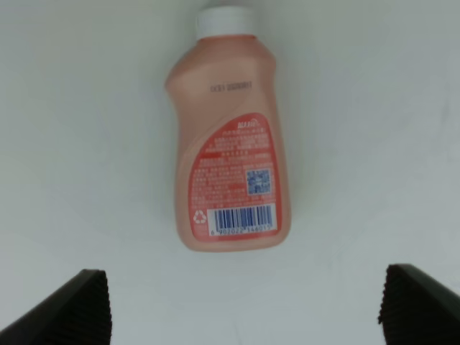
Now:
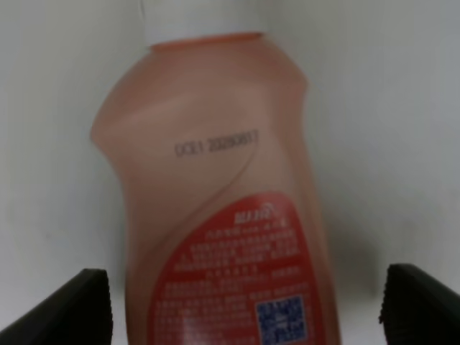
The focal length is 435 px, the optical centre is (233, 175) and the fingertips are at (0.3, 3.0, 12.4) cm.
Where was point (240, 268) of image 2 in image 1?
[239, 151]
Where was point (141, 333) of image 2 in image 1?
[184, 188]
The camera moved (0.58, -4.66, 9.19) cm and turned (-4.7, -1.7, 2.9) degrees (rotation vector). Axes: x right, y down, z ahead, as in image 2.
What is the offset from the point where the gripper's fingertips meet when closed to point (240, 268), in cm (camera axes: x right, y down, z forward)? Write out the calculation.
In image 1: (239, 151)
Lens distortion: small
With the camera's turn undone = (239, 151) rotated by (4.7, 1.7, -2.9) degrees = (250, 114)
Shift in y = 114 − 268 = -154 px
Pixels from centre = 114 − 175 = -61 px
Depth = (focal length × move down − pixels from centre × move ahead) / shift = (435 × (-4.66) − (-61) × 9.19) / (-154) = (-2027.1 − (-560.59)) / (-154) = -1466.51 / (-154) = 9.5 cm
Right of the camera = (x − centre x) × depth / focal length = (240 − 233) × 9.5 / 435 = 0.2 cm
Down from the camera = (y − centre y) × depth / focal length = (268 − 175) × 9.5 / 435 = 2.0 cm
Offset = (right, down, depth) − fingertips = (0.2, 2.0, 9.5) − (0.3, 3.0, 12.4) = (-0.1, -1.0, -2.9) cm
Between the fingers? no
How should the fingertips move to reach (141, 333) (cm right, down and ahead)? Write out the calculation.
In image 1: (184, 188)
Lens distortion: small
With the camera's turn undone = (184, 188) rotated by (4.7, 1.7, -2.9) degrees = (197, 154)
Shift in y = 154 − 333 = -179 px
Pixels from centre = 154 − 175 = -21 px
Depth = (focal length × move down − pixels from centre × move ahead) / shift = (435 × (-4.66) − (-21) × 9.19) / (-179) = (-2027.1 − (-192.99)) / (-179) = -1834.11 / (-179) = 10.2 cm
Right of the camera = (x − centre x) × depth / focal length = (141 − 233) × 10.2 / 435 = -2.2 cm
Down from the camera = (y − centre y) × depth / focal length = (333 − 175) × 10.2 / 435 = 3.7 cm
Offset = (right, down, depth) − fingertips = (-2.2, 3.7, 10.2) − (0.3, 3.0, 12.4) = (-2.5, 0.7, -2.2) cm
Between the fingers? maybe
